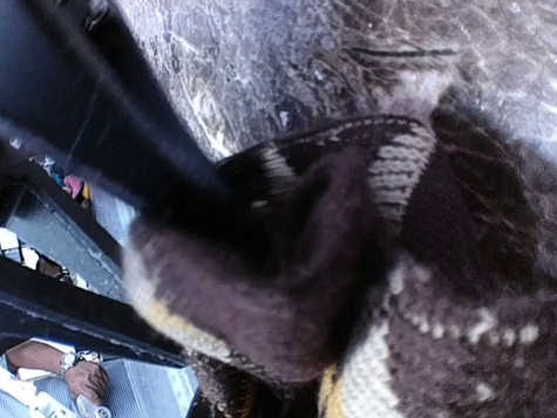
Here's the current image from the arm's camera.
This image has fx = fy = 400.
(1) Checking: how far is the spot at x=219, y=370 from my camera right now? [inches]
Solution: 2.8
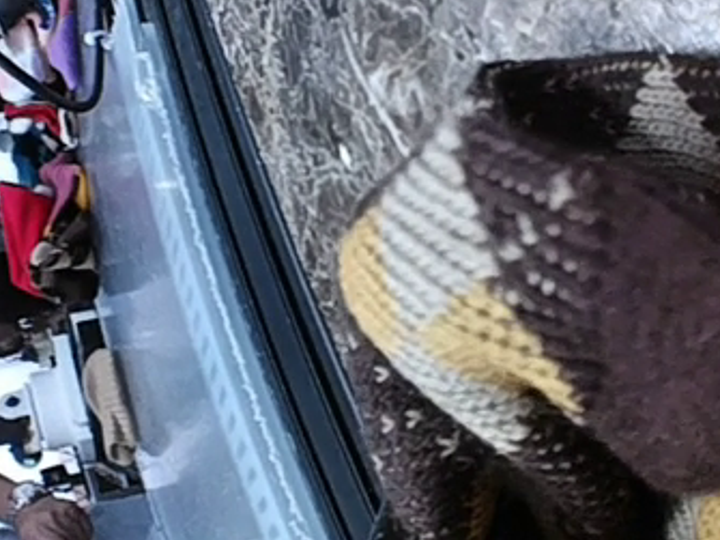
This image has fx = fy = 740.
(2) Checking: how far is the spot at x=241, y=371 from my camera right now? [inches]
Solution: 9.4
